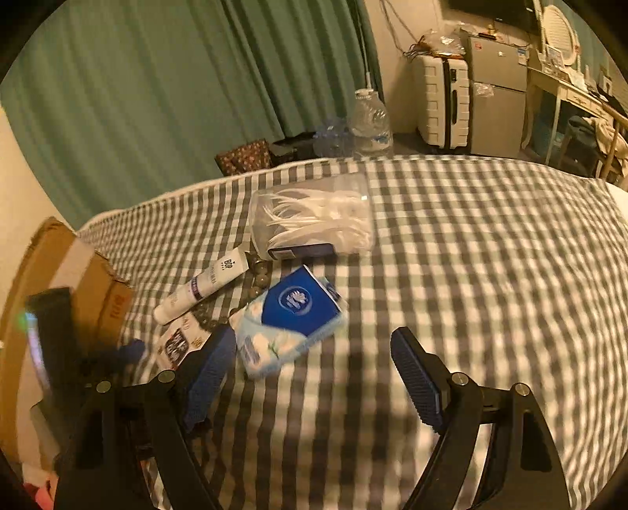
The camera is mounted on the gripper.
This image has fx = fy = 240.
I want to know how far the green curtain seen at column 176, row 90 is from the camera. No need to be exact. 80 cm
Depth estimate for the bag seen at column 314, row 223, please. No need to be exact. 18 cm
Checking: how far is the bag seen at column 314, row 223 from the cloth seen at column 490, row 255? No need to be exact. 15 cm
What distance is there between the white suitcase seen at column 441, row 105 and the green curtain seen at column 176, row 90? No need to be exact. 138 cm
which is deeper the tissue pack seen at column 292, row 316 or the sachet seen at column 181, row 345 The sachet
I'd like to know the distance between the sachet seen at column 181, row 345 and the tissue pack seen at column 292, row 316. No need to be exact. 12 cm
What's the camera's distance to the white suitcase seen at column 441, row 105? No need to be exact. 99 cm
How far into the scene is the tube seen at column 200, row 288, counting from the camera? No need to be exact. 20 cm
